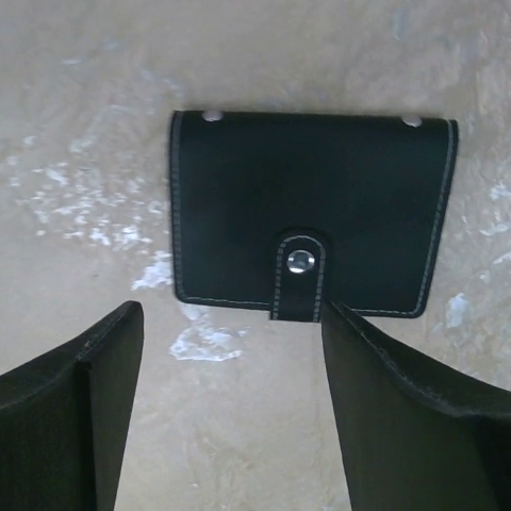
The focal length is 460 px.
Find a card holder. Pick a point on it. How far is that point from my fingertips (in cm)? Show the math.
Where the fingertips would meet: at (231, 310), depth ≈ 15.0 cm
Card holder: at (311, 192), depth ≈ 17.5 cm
Forward = object depth - fingertip depth = 17.5 - 15.0 = 2.5 cm
Right of the fingertips ≈ 3.0 cm
Down from the fingertips ≈ -4.2 cm
Total distance = √(forward² + right² + down²) = √(2.5² + 3.0² + (-4.2)²) = 5.7 cm
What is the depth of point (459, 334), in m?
0.201
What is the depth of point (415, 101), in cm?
17.4
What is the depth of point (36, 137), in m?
0.196
